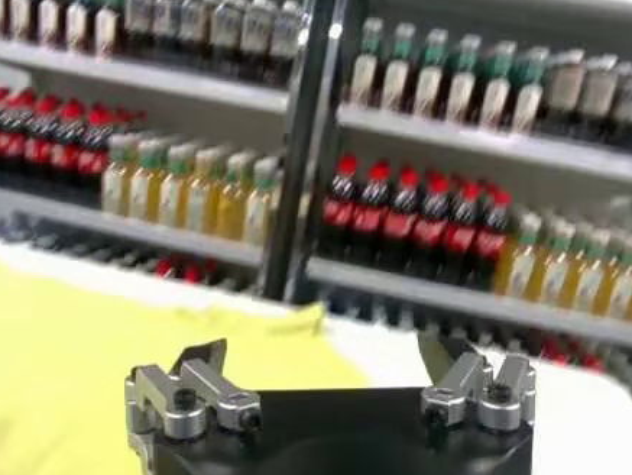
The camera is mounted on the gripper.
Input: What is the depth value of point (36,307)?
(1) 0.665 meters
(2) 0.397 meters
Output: 2
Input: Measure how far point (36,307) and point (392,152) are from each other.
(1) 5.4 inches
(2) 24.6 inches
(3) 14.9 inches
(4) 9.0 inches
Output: 2
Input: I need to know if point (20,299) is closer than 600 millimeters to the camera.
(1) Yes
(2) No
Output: 1
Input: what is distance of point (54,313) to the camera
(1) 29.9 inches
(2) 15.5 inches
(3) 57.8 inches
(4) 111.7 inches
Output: 2
